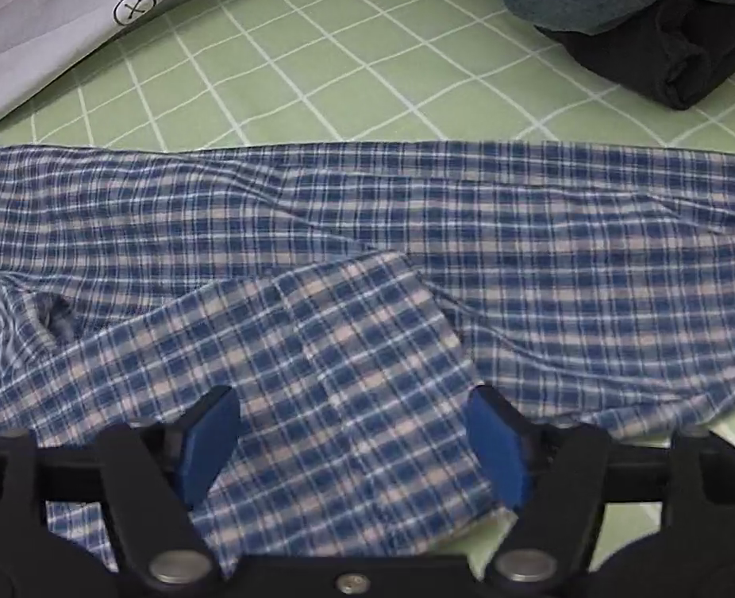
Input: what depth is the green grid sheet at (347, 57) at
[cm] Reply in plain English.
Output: The green grid sheet at (347, 57) is at a depth of 30.4 cm.
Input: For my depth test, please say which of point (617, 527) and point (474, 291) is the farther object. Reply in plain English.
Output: For point (617, 527) versus point (474, 291), the deeper object is point (474, 291).
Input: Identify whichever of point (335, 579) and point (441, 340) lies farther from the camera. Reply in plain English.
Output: Of point (335, 579) and point (441, 340), the more distant from the viewpoint is point (441, 340).
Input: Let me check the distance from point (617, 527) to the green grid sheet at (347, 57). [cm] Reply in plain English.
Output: The estimated distance from the green grid sheet at (347, 57) to point (617, 527) is 26.4 cm.
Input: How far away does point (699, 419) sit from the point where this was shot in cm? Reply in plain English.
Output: The depth of point (699, 419) is 16.0 cm.
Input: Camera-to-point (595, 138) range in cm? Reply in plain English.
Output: Point (595, 138) lies at roughly 23.9 cm from the camera.
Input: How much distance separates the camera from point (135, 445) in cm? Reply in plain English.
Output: From where the picture was taken, point (135, 445) is about 8.5 cm away.
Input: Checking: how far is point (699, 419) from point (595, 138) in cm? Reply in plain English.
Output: From point (699, 419) to point (595, 138) it is 13.4 cm.
